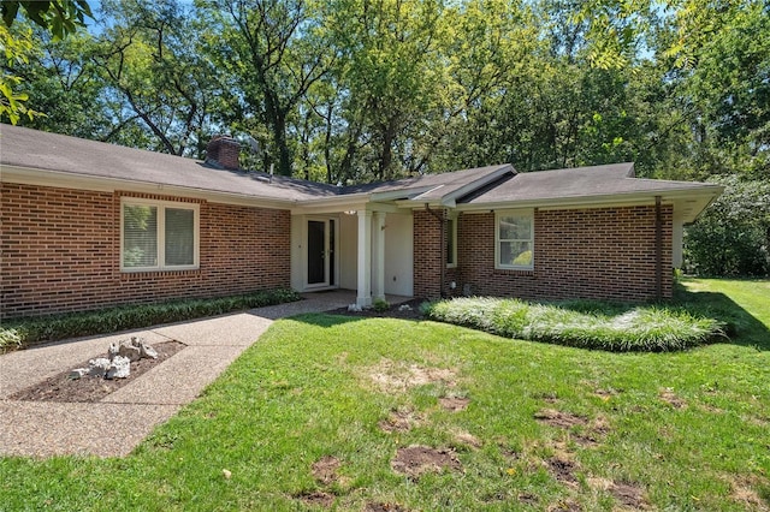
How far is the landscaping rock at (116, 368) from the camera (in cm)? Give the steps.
Edge pixels: (106, 372), (130, 372)
True span ≈ 29.0 cm
Span in the image = 130 − 106 = 24 px
Focal length ≈ 410 px
Depth = focal length × true span ÷ span in the image = 410 × 29.0 ÷ 24 = 495.4 cm
